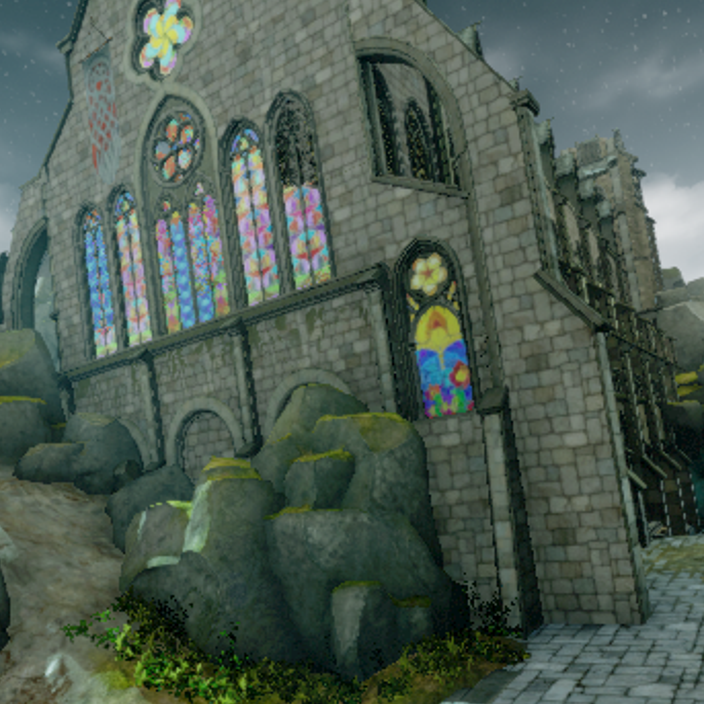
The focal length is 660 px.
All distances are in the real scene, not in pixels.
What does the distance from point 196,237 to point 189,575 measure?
24.9 m

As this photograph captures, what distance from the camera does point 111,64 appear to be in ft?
94.4

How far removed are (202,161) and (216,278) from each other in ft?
41.9

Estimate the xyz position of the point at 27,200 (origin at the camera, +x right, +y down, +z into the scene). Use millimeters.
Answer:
(-14937, -6840, 31393)

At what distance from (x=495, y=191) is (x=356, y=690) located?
44.0 ft

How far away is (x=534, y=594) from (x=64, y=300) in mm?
23423

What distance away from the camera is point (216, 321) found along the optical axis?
77.8ft

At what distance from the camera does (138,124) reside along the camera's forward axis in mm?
27597

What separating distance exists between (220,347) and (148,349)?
11.6ft

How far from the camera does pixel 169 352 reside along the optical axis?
25.4 meters

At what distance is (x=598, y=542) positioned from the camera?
16331 millimetres

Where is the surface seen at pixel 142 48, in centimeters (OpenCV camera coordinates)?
(-842, -1206, 2813)

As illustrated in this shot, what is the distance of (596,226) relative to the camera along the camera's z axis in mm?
52368

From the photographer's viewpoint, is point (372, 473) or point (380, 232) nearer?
point (372, 473)

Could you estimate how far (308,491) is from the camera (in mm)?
16832

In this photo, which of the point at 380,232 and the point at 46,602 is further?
the point at 380,232

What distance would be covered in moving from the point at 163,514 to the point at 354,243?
10168 mm

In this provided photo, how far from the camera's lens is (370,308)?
20154 millimetres

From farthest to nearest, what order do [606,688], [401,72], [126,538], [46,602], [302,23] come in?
[401,72] > [302,23] > [126,538] > [46,602] > [606,688]

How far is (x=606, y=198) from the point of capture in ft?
202

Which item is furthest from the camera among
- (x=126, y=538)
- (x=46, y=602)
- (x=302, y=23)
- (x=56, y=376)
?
(x=56, y=376)

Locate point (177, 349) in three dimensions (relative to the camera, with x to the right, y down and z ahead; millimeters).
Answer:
(-6603, 18, 25128)

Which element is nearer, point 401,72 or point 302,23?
point 302,23
